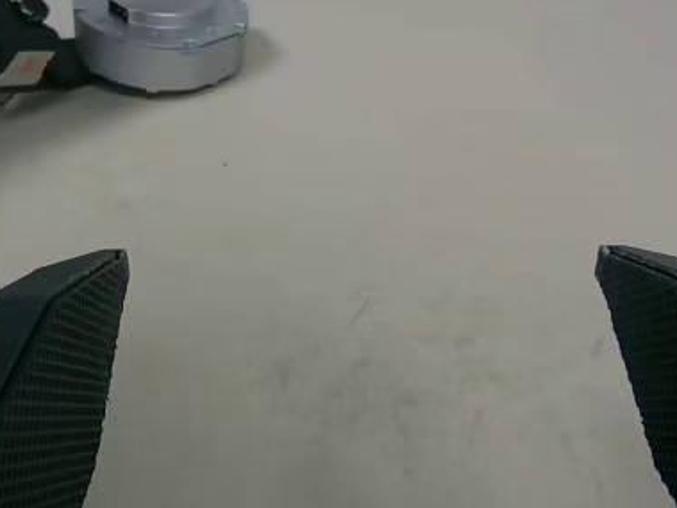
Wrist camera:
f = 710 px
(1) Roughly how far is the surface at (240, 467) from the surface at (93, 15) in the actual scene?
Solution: That's roughly 24 centimetres.
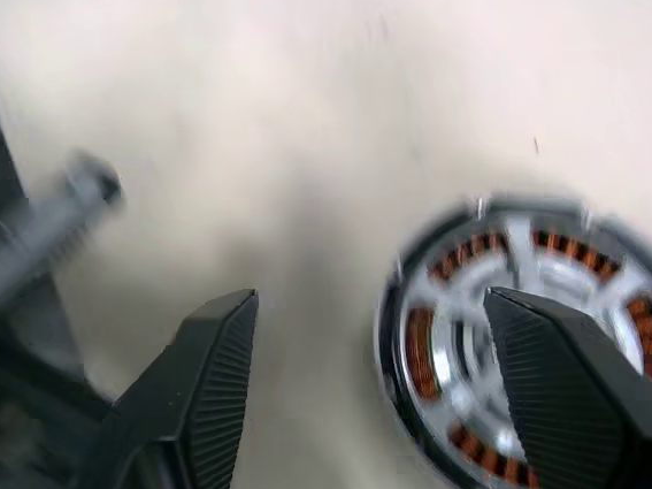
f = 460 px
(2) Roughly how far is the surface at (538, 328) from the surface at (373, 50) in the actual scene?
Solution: That's roughly 17 centimetres.
